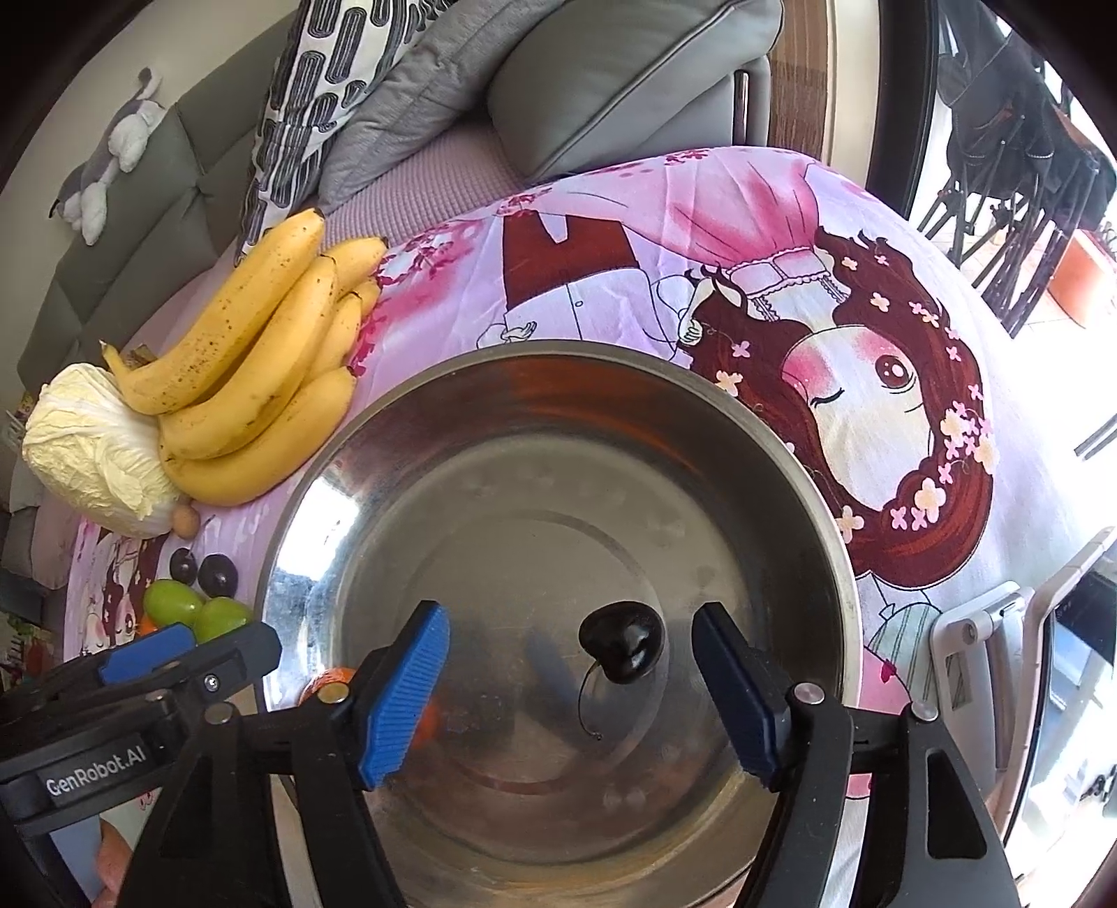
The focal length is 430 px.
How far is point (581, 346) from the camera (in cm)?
15.7
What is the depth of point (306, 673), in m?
0.156
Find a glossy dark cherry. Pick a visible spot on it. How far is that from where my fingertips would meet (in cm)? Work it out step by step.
Where the fingertips would meet: at (569, 609), depth ≈ 12.9 cm
Glossy dark cherry: at (624, 649), depth ≈ 12.7 cm
Ahead = object depth - fingertip depth = 12.7 - 12.9 = -0.2 cm
Right of the fingertips ≈ 1.7 cm
Down from the fingertips ≈ 1.3 cm
Distance = sqrt(ahead^2 + right^2 + down^2) = sqrt((-0.2)^2 + 1.7^2 + 1.3^2) = 2.1 cm
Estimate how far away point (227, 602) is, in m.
0.175
